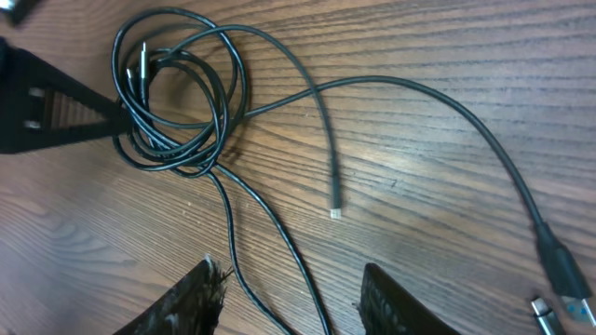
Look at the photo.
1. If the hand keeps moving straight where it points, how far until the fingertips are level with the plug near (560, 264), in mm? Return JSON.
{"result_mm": 47}
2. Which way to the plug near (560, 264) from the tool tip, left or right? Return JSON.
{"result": "right"}
